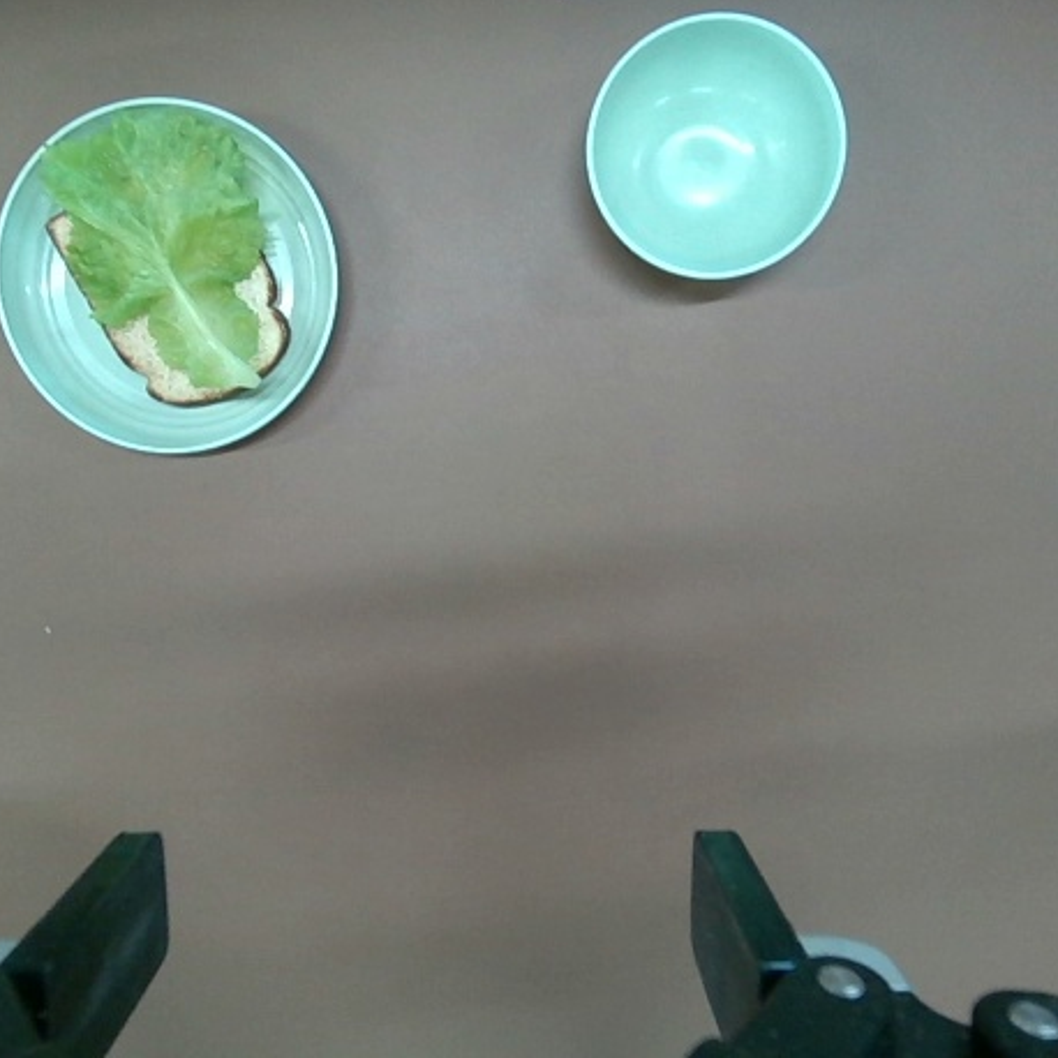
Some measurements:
[INFO] the mint-green bowl at pixel (x=714, y=155) est. width: 13.4 centimeters
[INFO] the green plate at pixel (x=61, y=347) camera depth: 52.9 centimeters
[INFO] the mint-green bowl at pixel (x=714, y=155) z-depth: 50.6 centimeters
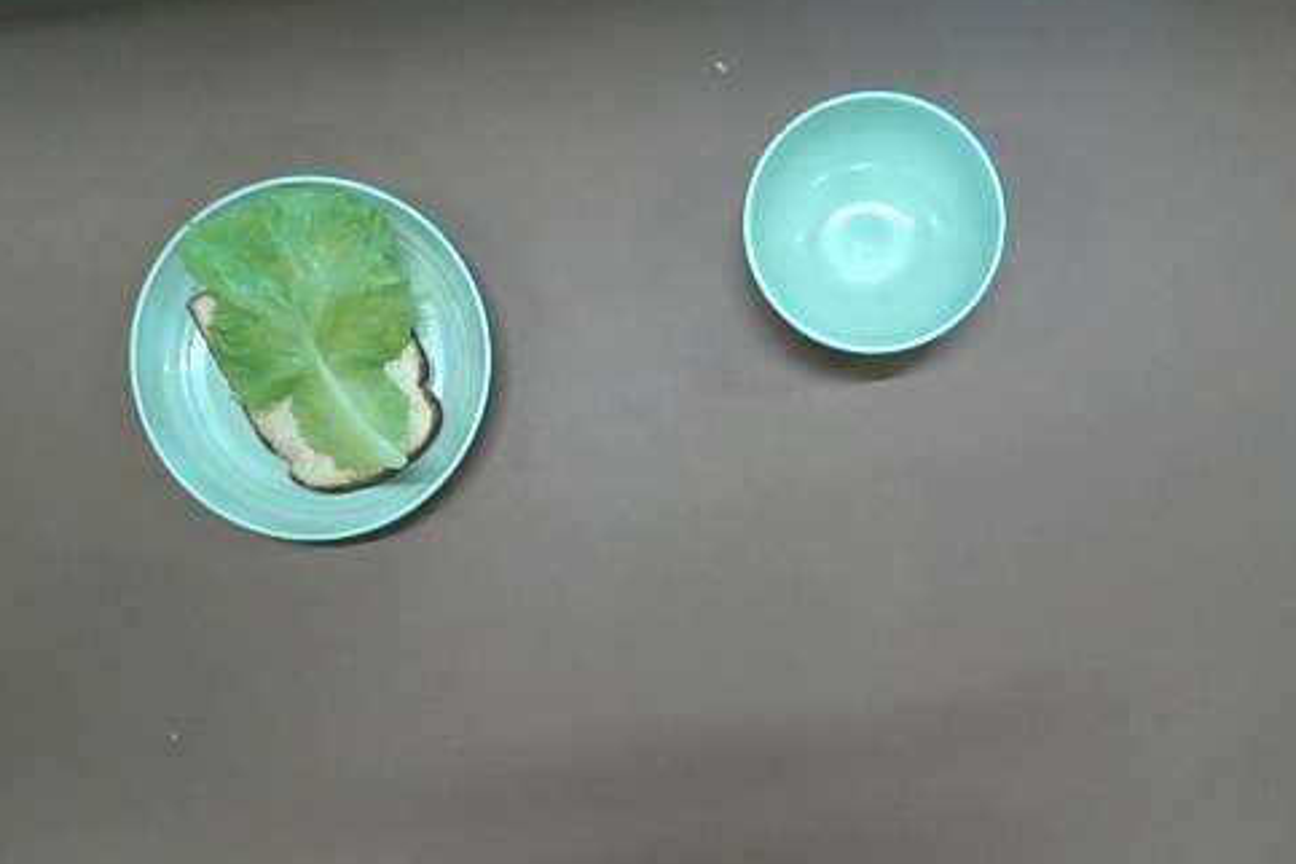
[INFO] the green plate at pixel (x=199, y=433) camera depth: 58.1 centimeters
[INFO] the mint-green bowl at pixel (x=873, y=194) z-depth: 57.2 centimeters
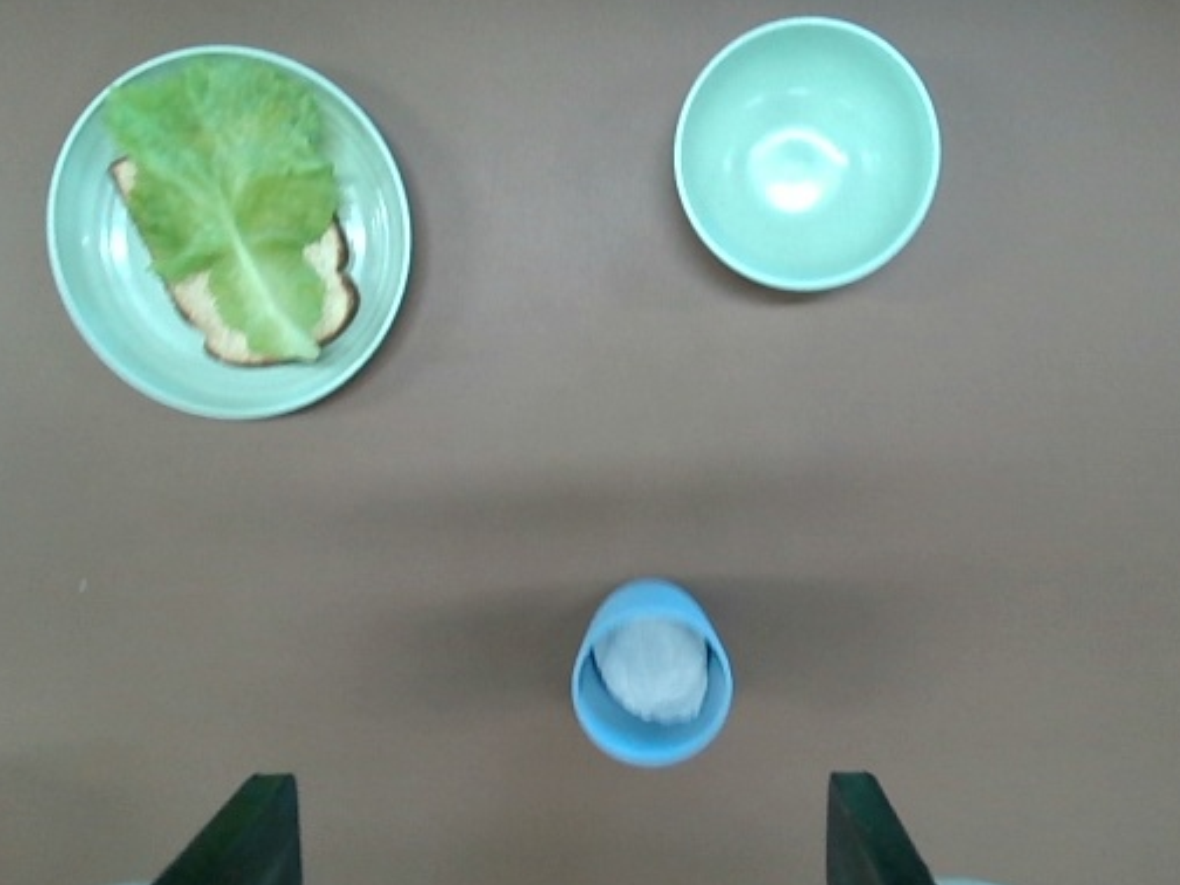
[INFO] the cup at pixel (x=628, y=736) camera depth: 47.3 centimeters
[INFO] the mint-green bowl at pixel (x=806, y=148) z-depth: 49.9 centimeters
